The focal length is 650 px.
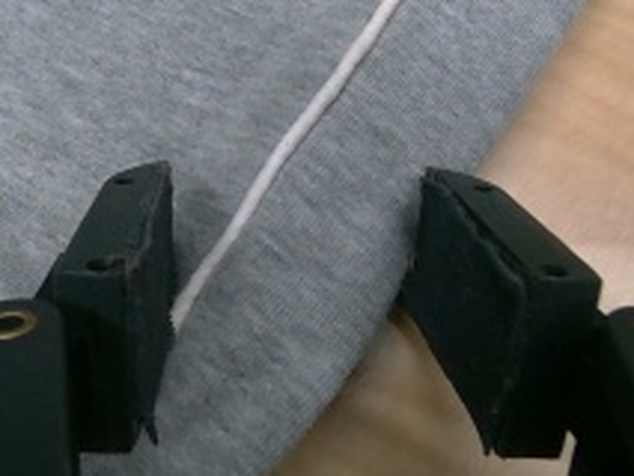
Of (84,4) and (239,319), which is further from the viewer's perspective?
(84,4)

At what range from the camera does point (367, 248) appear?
9.7cm

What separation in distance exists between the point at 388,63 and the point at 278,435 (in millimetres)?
61

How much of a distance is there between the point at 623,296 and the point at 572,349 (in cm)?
4.6

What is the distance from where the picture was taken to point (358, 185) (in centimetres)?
10.0

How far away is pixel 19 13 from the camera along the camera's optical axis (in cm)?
11.6

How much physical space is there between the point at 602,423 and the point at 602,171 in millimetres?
63

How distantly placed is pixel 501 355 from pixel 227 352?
36mm

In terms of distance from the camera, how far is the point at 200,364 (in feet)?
0.295

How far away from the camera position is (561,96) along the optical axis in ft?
0.406

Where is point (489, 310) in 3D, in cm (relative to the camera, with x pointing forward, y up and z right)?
(7.8, -0.8, 2.0)

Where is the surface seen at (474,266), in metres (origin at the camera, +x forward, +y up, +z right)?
(0.081, -0.003, 0.019)

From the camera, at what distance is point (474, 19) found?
11.2 centimetres

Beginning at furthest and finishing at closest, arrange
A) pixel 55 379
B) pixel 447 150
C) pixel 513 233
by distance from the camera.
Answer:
pixel 447 150 → pixel 513 233 → pixel 55 379

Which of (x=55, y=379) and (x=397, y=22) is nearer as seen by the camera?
(x=55, y=379)

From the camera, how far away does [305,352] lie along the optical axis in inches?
3.61

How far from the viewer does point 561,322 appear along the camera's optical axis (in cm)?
7.3

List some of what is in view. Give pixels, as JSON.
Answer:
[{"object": "thin white cord", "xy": [358, 52]}]
